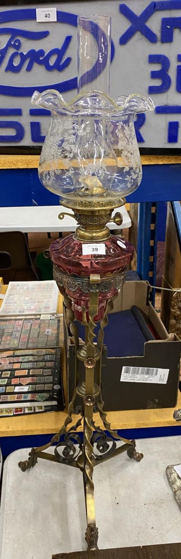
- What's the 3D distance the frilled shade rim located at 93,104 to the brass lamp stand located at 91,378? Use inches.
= 18.6
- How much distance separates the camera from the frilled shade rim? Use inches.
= 32.6
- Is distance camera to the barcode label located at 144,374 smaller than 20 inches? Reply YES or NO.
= NO
